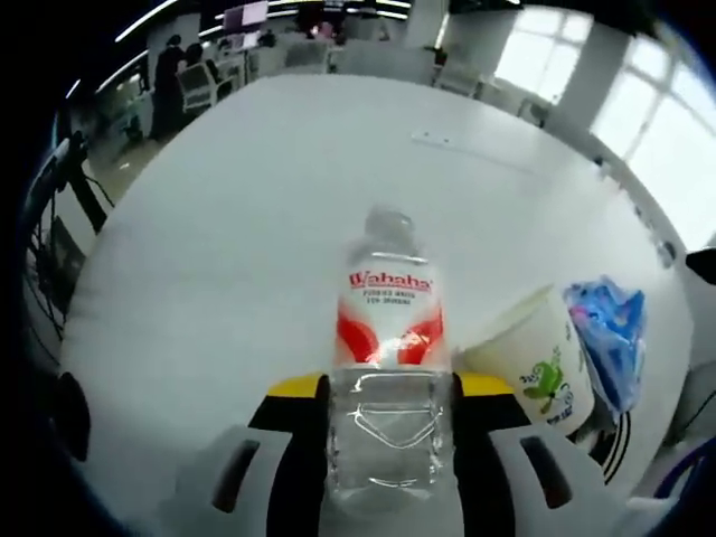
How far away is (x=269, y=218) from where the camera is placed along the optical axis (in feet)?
0.611

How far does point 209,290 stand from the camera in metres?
0.141

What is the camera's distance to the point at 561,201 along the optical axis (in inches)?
12.91

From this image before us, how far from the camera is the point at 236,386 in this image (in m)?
0.112

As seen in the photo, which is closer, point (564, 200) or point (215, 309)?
point (215, 309)

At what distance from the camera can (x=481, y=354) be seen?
0.340 feet

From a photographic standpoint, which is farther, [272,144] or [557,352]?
[272,144]

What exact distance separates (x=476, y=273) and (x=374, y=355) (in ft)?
0.452

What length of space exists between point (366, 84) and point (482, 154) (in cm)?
46.4

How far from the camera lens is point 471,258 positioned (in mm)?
198

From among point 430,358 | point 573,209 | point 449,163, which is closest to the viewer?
point 430,358

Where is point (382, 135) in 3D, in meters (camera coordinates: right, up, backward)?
(0.002, 0.206, -0.310)

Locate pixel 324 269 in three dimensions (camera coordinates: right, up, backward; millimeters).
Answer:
(-40, 4, -168)

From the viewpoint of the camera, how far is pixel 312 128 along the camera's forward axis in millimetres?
300

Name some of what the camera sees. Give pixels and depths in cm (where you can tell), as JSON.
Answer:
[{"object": "coiled black cable", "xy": [622, 437]}, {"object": "white table", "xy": [246, 203], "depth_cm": 19.3}, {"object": "blue plastic bag", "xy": [611, 336]}, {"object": "white cup", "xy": [538, 363], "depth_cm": 9.0}, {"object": "clear Wahaha water bottle", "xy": [389, 336]}]

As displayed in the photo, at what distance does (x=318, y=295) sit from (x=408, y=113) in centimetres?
43.3

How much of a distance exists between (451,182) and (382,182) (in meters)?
0.089

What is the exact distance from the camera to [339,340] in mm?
93
